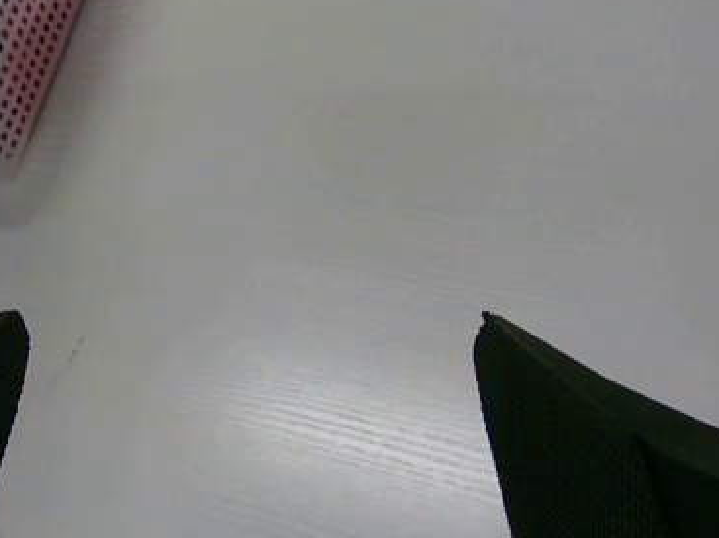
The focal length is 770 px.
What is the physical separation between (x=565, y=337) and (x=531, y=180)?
8.9 cm

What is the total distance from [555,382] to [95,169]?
0.500 m

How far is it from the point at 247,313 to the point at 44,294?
0.169 m

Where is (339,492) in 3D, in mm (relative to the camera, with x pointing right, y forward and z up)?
(-11, 416, -119)

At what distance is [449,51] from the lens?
476 millimetres

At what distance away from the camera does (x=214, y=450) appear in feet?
1.468

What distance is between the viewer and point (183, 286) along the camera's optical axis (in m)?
0.490

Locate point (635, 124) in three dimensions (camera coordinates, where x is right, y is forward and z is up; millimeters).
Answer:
(146, 422, 78)

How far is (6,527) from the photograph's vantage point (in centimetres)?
48.2

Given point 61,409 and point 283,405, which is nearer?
point 283,405

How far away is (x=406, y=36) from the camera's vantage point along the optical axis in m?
0.491

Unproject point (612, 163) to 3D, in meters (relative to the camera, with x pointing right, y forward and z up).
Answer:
(0.133, 0.420, 0.056)

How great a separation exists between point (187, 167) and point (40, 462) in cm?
21.9

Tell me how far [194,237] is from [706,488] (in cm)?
44.9

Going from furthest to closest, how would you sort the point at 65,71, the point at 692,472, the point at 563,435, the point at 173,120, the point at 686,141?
1. the point at 65,71
2. the point at 173,120
3. the point at 686,141
4. the point at 563,435
5. the point at 692,472

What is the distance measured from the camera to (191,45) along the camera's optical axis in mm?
555

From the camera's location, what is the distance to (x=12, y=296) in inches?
21.32

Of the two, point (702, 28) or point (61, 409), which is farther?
point (61, 409)

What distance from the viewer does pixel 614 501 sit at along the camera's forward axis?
0.093m

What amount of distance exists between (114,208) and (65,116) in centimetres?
10.7

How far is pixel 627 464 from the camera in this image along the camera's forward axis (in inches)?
3.50

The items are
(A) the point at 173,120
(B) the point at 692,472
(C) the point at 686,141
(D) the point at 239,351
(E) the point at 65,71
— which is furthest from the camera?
(E) the point at 65,71

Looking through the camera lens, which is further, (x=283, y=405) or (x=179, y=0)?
(x=179, y=0)
